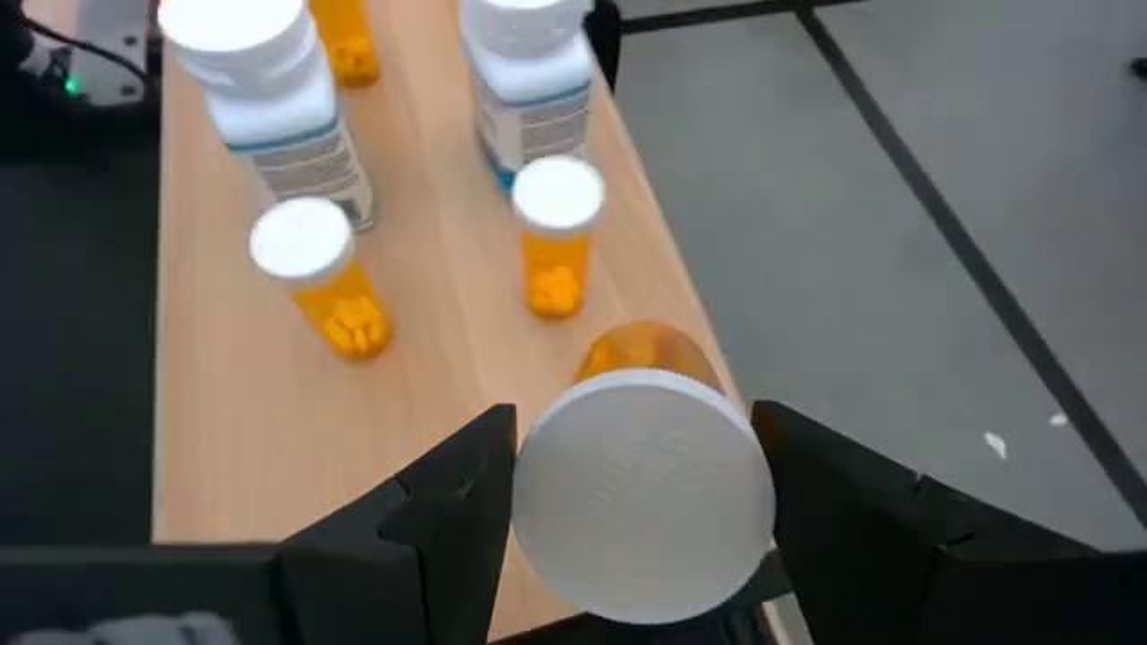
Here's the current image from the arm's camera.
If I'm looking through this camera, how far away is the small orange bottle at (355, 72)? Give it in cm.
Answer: 25.6 centimetres or so.
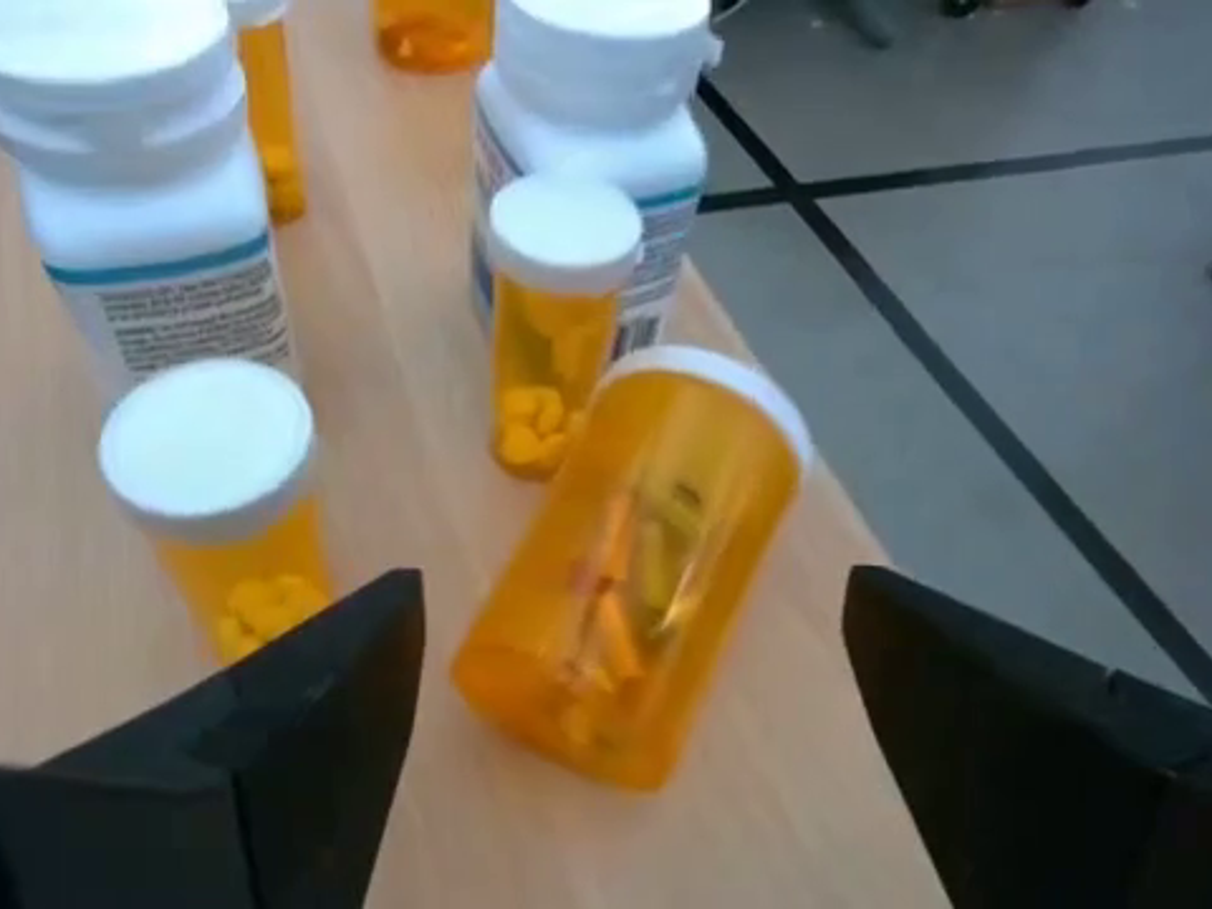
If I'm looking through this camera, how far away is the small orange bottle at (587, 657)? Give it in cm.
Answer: 12.0 centimetres or so.
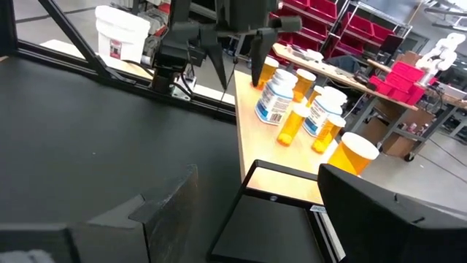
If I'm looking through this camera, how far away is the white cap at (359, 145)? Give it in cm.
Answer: 29.2 centimetres or so.
